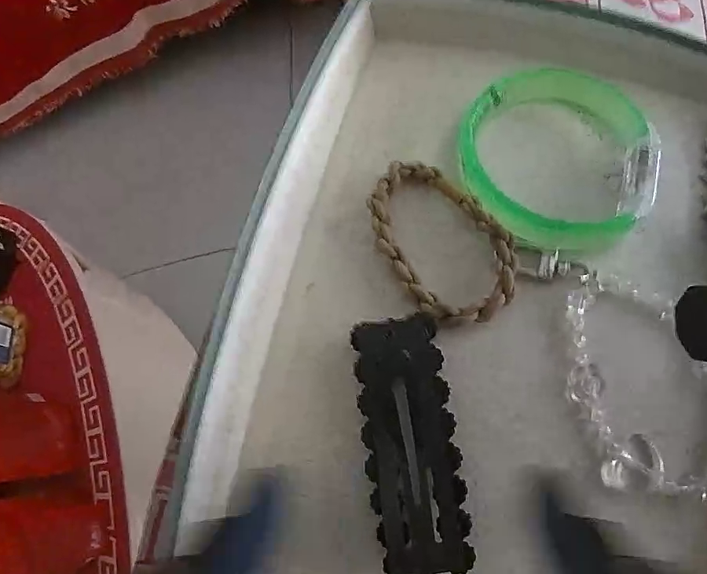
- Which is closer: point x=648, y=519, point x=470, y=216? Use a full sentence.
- Between point x=648, y=519 and point x=470, y=216, the one more in the foreground is point x=648, y=519.
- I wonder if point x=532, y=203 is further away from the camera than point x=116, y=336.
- No
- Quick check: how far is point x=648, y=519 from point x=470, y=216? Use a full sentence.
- A string stretched from point x=648, y=519 to point x=470, y=216 would measure 4.7 inches.
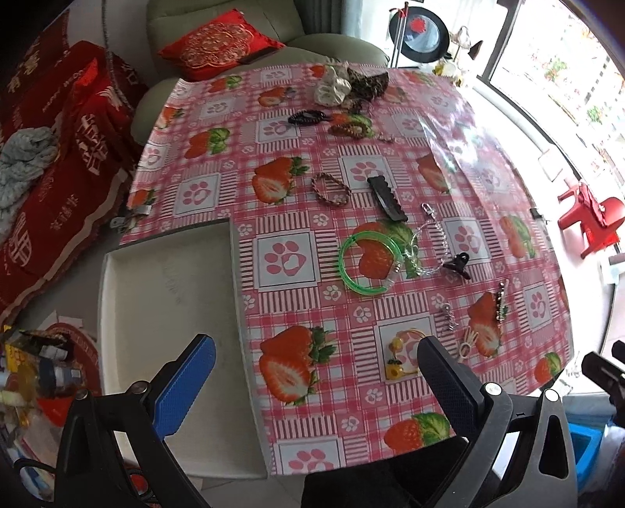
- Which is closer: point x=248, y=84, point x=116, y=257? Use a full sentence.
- Between point x=248, y=84 and point x=116, y=257, the one more in the foreground is point x=116, y=257.
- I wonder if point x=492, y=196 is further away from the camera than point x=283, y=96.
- No
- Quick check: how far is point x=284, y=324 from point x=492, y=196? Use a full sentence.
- A string stretched from point x=284, y=324 to point x=492, y=196 would measure 15.5 inches.
